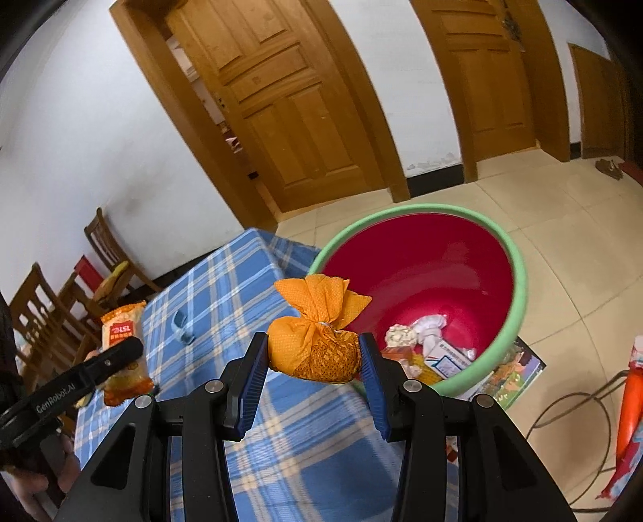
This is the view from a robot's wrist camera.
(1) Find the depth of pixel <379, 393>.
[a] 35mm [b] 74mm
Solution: b
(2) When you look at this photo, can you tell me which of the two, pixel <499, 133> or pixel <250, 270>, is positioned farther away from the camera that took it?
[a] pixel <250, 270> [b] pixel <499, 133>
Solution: b
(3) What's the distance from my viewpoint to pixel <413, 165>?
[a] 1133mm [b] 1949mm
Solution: a
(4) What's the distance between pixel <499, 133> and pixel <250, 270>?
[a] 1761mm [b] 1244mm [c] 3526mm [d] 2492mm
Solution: a
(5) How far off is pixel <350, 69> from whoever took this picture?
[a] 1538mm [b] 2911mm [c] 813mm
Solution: c
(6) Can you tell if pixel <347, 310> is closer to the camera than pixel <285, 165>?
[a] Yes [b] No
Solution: a
